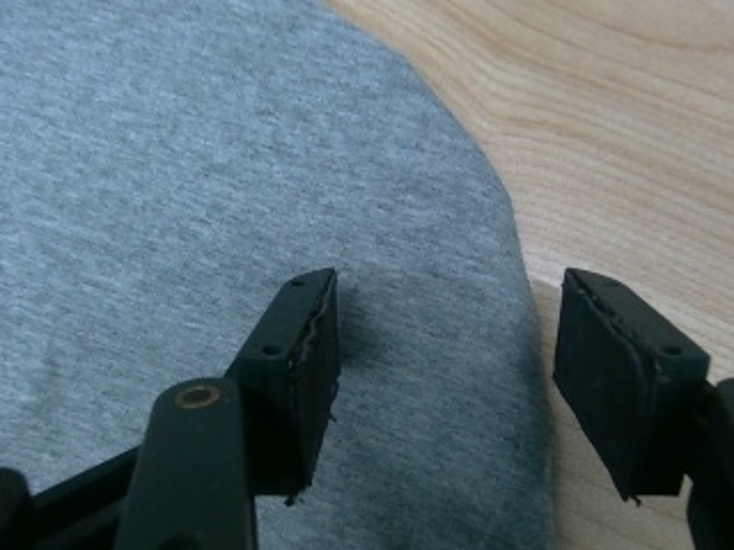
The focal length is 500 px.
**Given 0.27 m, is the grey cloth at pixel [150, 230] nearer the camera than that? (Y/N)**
Y

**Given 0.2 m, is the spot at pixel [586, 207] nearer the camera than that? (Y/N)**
Y

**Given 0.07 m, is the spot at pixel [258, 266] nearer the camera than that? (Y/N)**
N

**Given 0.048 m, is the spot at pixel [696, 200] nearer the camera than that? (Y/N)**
N

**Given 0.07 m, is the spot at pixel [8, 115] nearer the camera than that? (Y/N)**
N

